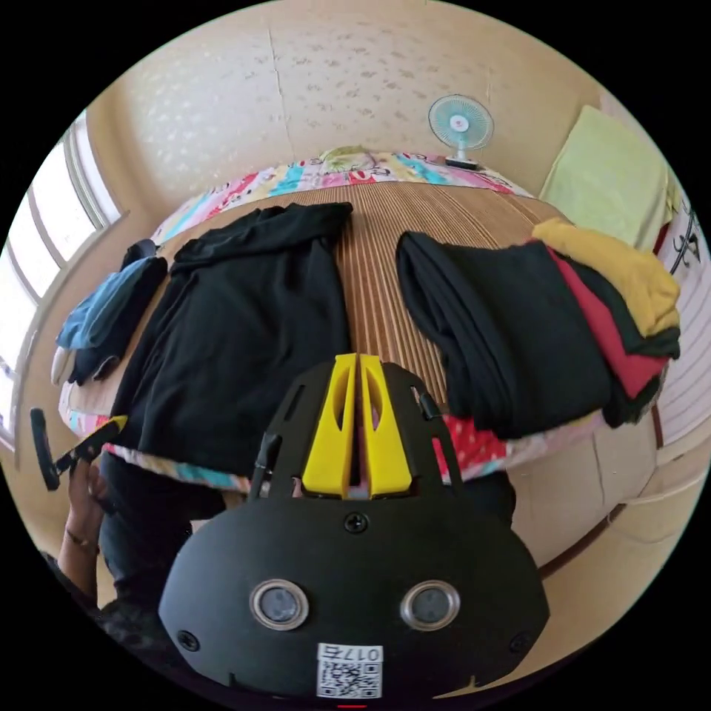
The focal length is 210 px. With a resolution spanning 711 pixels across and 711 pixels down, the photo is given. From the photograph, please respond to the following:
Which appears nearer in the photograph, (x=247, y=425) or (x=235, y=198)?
(x=247, y=425)

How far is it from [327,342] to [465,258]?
0.815 feet

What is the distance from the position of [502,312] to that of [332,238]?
0.360 meters

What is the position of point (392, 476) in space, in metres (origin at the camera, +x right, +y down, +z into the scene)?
(0.012, 0.037, 0.061)

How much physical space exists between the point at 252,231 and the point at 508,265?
1.749 feet

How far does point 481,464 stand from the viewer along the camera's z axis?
0.678ft

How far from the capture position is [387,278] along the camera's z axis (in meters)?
0.339

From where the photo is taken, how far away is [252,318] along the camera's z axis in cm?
30.9

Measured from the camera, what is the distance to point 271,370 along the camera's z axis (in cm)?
26.7

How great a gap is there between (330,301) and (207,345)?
0.704 ft

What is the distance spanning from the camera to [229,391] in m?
0.253

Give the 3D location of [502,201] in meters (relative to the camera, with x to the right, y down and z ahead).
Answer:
(0.594, -0.645, 0.551)

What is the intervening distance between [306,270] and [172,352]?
0.291 metres

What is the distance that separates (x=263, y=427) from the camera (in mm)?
233

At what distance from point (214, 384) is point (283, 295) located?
0.179 m

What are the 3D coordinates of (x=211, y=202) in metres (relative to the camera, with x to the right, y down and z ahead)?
(-0.843, -0.937, 0.829)

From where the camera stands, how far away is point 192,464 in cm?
21.6

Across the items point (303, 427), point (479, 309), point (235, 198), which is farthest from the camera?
point (235, 198)

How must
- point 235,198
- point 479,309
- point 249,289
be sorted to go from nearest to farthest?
point 479,309, point 249,289, point 235,198

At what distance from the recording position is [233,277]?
1.185 feet

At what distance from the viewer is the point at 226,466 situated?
0.215m

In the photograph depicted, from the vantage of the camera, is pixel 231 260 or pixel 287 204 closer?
pixel 231 260
